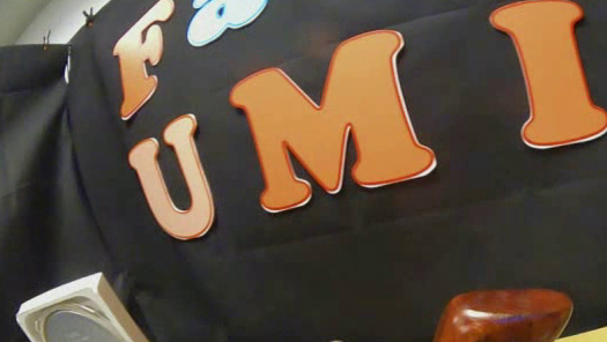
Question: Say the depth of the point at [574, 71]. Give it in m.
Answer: 0.478 meters

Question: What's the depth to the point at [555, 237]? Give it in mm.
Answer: 519 millimeters

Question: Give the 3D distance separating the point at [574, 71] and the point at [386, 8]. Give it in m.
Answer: 0.355 meters

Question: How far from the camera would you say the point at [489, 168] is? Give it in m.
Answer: 0.563 meters

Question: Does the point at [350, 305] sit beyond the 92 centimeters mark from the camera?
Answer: no

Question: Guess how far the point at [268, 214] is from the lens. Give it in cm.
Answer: 78.5 centimeters

